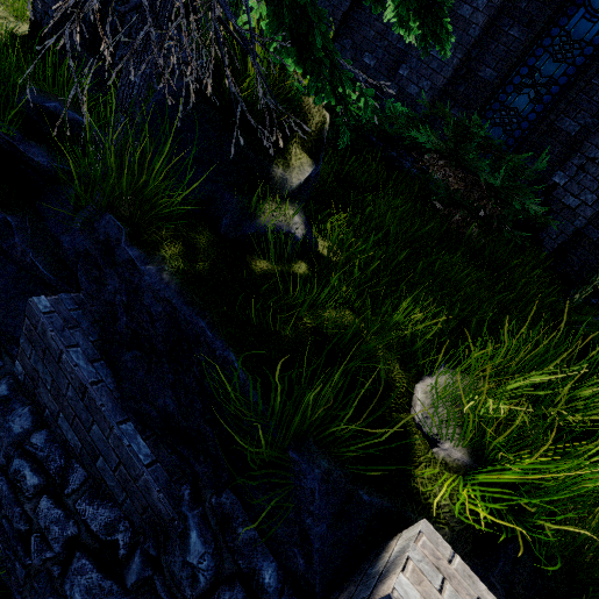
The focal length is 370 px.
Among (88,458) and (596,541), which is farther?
(88,458)

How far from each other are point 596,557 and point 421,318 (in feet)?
6.28

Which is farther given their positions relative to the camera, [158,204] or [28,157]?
[28,157]

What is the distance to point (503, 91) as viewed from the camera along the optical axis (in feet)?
24.5

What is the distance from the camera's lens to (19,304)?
395 cm

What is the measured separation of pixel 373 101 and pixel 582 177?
546cm

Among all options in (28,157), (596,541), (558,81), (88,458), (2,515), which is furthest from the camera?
(558,81)

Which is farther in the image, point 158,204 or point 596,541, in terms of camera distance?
point 158,204

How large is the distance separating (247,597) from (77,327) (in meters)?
2.32

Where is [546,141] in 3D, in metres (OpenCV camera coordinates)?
(4.61, -2.93, 7.17)

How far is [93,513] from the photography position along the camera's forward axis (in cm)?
271

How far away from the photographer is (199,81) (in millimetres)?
4134

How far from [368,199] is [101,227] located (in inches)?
144

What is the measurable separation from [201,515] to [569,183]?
7951 mm

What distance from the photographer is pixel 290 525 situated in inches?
81.1

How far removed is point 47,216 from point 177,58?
4.94m

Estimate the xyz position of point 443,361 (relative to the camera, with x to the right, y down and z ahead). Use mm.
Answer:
(1158, 502, 2959)

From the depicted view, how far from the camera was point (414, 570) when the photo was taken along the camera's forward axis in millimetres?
1612

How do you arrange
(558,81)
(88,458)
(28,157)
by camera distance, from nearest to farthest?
1. (88,458)
2. (28,157)
3. (558,81)

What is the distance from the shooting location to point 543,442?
8.50 feet

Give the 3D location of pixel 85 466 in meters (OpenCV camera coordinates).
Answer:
(-1.72, 1.35, 2.90)

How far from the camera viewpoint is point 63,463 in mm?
2971

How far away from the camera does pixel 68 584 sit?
99.8 inches
